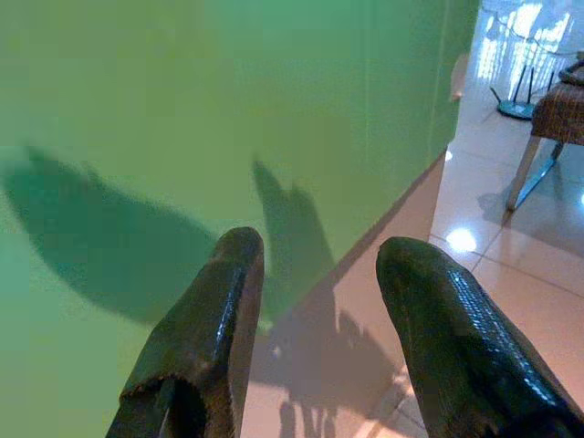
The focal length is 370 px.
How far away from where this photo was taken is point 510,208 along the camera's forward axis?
1.153m

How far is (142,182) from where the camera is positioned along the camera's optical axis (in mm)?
147

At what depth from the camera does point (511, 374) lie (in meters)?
0.057

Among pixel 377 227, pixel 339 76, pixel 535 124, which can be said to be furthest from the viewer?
pixel 535 124

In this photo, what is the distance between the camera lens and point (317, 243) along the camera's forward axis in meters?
0.272

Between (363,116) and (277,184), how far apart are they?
0.291 feet

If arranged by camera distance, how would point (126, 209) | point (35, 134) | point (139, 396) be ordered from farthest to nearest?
point (126, 209), point (35, 134), point (139, 396)

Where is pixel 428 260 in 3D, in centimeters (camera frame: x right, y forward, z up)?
(2.9, 8.1, -0.9)

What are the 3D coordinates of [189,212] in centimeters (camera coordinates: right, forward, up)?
(-4.9, 17.0, 0.3)

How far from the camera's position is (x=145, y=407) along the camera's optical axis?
57mm

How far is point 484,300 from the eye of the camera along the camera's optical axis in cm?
6.8

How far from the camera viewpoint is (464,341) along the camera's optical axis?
0.063m

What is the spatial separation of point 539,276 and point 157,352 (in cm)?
113.2

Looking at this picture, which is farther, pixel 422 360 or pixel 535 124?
pixel 535 124

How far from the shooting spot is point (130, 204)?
0.483ft

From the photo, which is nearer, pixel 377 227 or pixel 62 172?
pixel 62 172

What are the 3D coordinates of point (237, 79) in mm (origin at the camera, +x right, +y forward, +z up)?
(-26, 164, 62)

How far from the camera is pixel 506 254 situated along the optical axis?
1032 millimetres

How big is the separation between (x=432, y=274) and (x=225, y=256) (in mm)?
43

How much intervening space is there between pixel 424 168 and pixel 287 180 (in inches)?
9.55

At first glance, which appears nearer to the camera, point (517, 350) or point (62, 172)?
point (517, 350)

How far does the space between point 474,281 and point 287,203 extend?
15.9 cm

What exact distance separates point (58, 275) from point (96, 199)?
3.1 cm
